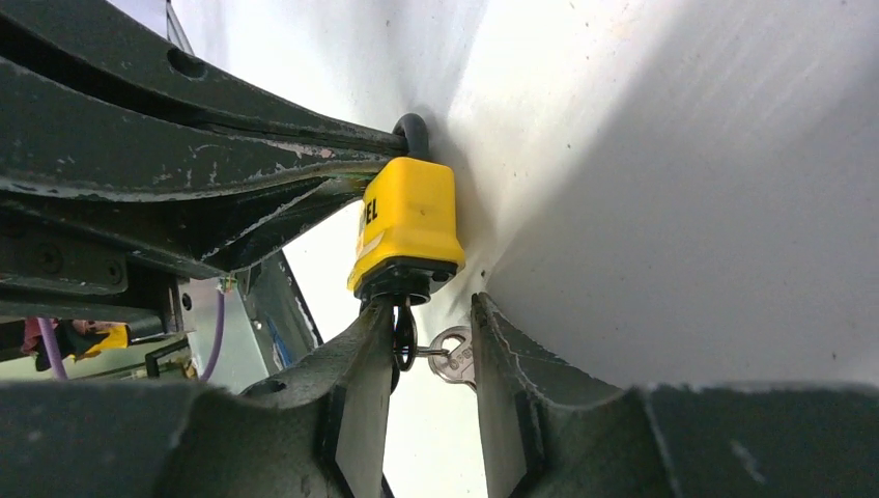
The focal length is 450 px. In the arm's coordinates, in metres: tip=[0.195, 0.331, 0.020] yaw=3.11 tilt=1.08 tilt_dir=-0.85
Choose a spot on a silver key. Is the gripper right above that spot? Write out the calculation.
Silver key: pixel (450, 365)
Going straight down, the gripper lands at: (432, 301)
Gap right in the image: about 0.006 m
Gap up in the image: about -0.022 m
Image right, in the arm's axes = (cos(yaw), sin(yaw)) = (cos(3.11), sin(3.11)) = (-1.000, 0.032)
Image up, in the arm's axes = (-sin(yaw), cos(yaw)) = (-0.032, -1.000)
Move = gap right * image right + gap up * image up = 0.006 * (-1.000, 0.032) + (-0.022) * (-0.032, -1.000) = (-0.005, 0.022) m
Goal = tip + move = (0.195, 0.331) + (-0.005, 0.022) = (0.190, 0.353) m
Distance to move = sqrt((-0.005)^2 + 0.022^2) = 0.023 m
Lined up (within 0.02 m)? 0.023 >= 0.02, so no
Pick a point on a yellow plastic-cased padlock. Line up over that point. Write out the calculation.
Yellow plastic-cased padlock: pixel (410, 253)
Going straight down, the gripper lands at: (432, 301)
Gap right in the image: about 0.011 m (measured in the arm's xy plane; from this camera angle, the point appears left of the landing spot)
Gap up in the image: about 0.019 m
Image right, in the arm's axes = (cos(yaw), sin(yaw)) = (cos(3.11), sin(3.11)) = (-1.000, 0.032)
Image up, in the arm's axes = (-sin(yaw), cos(yaw)) = (-0.032, -1.000)
Move = gap right * image right + gap up * image up = 0.011 * (-1.000, 0.032) + 0.019 * (-0.032, -1.000) = (-0.012, -0.019) m
Goal = tip + move = (0.195, 0.331) + (-0.012, -0.019) = (0.183, 0.312) m
Distance to move = sqrt((-0.012)^2 + (-0.019)^2) = 0.022 m
Lined up already (within 0.02 m)? 0.022 >= 0.02, so no
